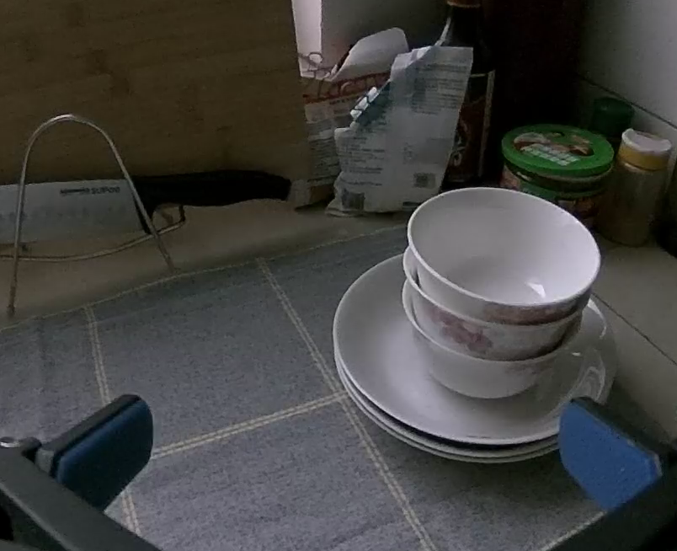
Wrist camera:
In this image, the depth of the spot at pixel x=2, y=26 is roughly 15.5 in.
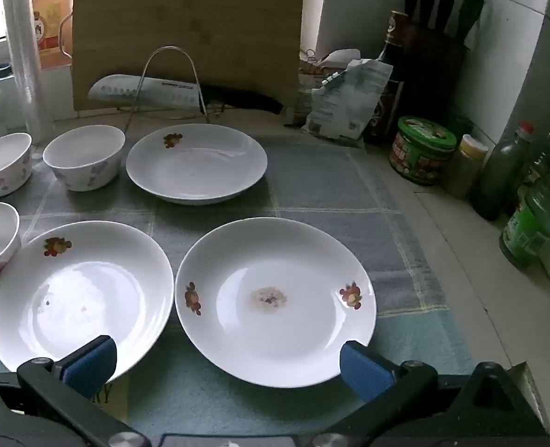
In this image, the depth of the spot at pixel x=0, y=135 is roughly 17.7 in.
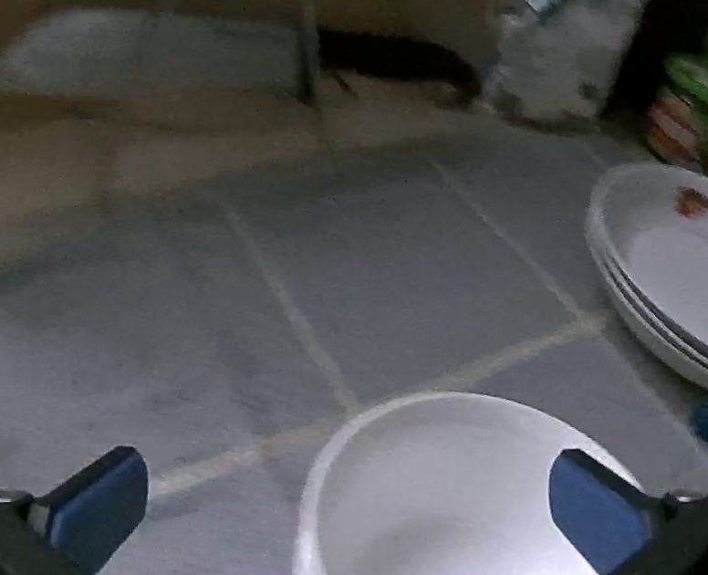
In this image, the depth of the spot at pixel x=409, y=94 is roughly 20.4 in.
